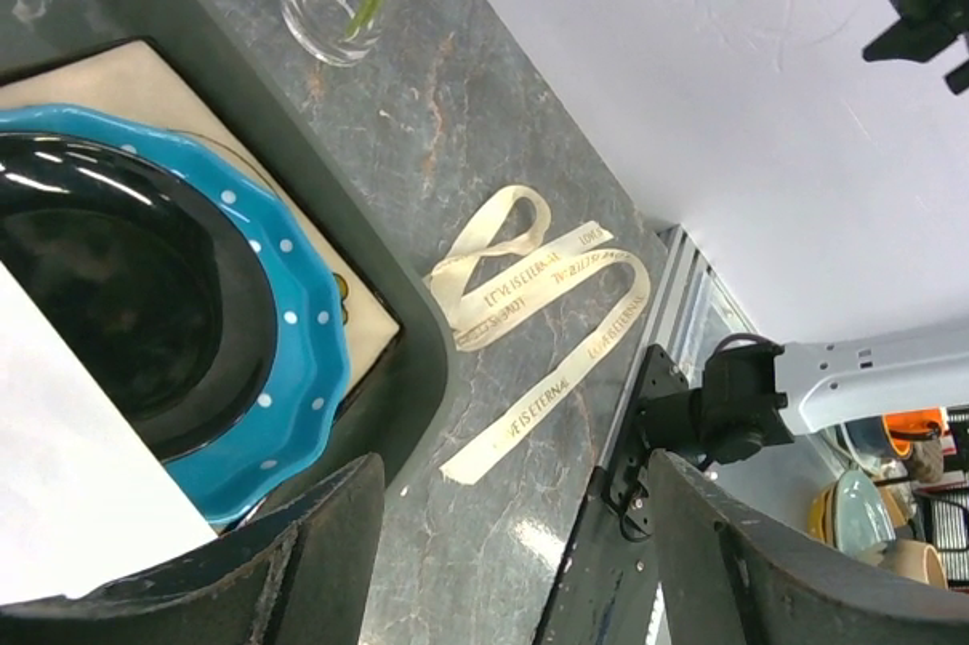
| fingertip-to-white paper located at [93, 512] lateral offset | Left: 15.4 cm |
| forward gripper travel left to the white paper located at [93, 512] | 2.8 cm |
